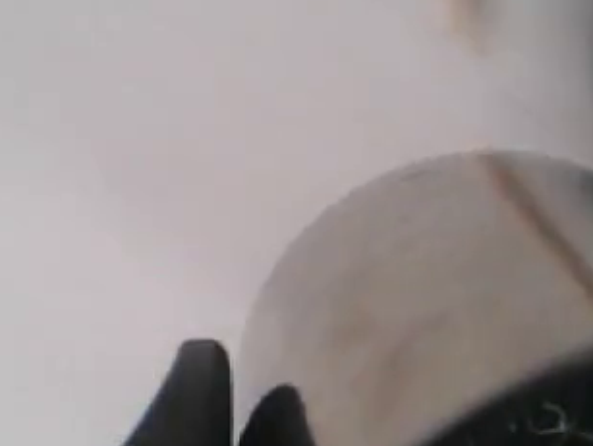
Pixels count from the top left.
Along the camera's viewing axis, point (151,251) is 20.8 cm out.
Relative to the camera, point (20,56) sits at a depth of 20.8 cm.
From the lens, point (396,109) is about 20.7 cm away.
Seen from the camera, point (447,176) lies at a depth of 20.2 cm.
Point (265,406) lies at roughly 10.1 cm from the camera.
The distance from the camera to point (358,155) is 20.7 cm.
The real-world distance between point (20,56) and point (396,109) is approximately 8.4 cm.
